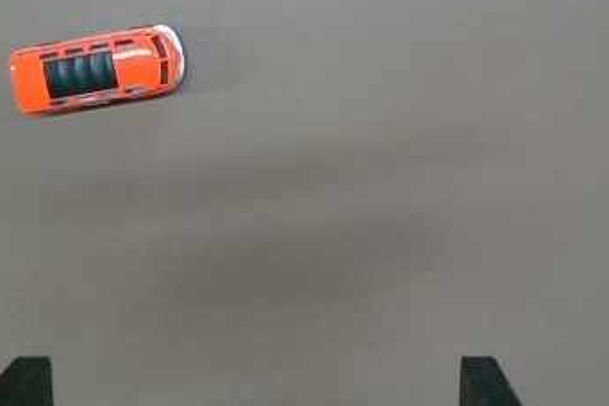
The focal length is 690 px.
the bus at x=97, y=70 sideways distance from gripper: Left by 13.8 centimeters
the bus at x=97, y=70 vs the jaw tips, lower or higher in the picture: Higher
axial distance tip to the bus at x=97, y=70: 34.1 centimeters
